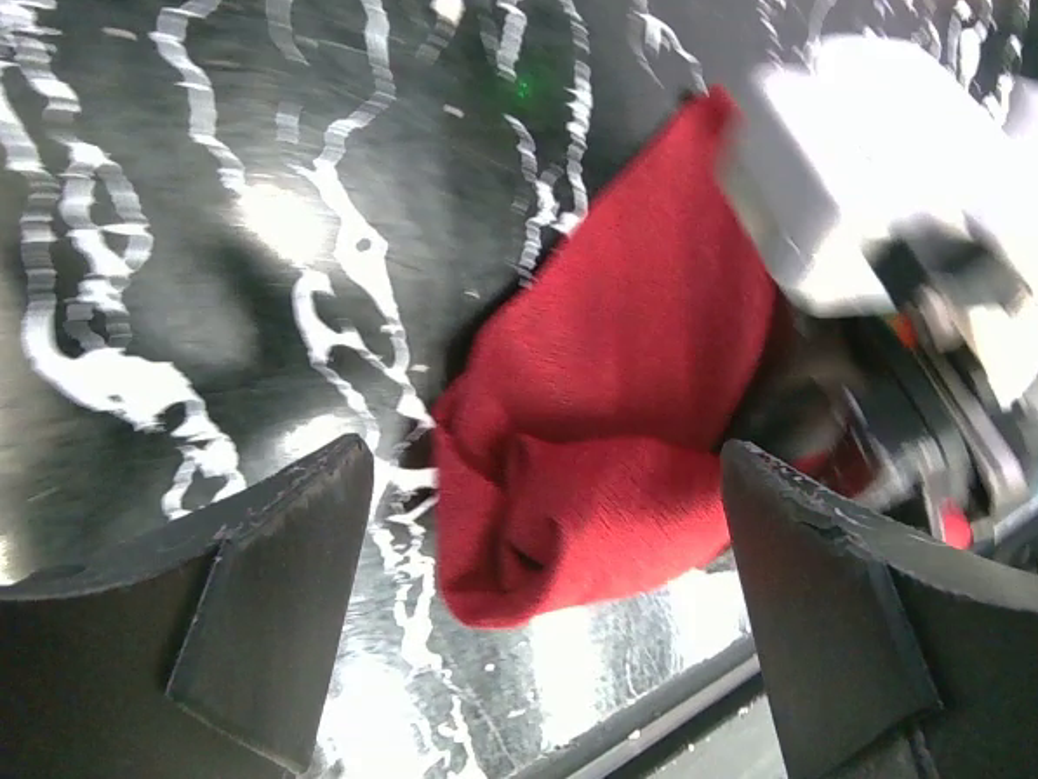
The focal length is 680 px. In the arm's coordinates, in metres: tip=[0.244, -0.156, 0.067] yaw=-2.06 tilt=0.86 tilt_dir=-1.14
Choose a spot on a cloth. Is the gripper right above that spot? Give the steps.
Cloth: at (581, 423)
Spot straight below the gripper: (432, 395)
Error right in the image ≈ 0.048 m
Error up in the image ≈ -0.014 m
Image right, in the arm's axes = (cos(yaw), sin(yaw)) = (cos(-2.06), sin(-2.06)) = (-0.470, -0.883)
Image up, in the arm's axes = (-sin(yaw), cos(yaw)) = (0.883, -0.470)
Move = error right * image right + error up * image up = 0.048 * (-0.470, -0.883) + (-0.014) * (0.883, -0.470) = (-0.035, -0.036) m
Goal = tip + move = (0.244, -0.156) + (-0.035, -0.036) = (0.209, -0.192) m
Distance to move = sqrt((-0.035)^2 + (-0.036)^2) = 0.050 m
Lined up (within 0.02 m)? 0.050 >= 0.02, so no
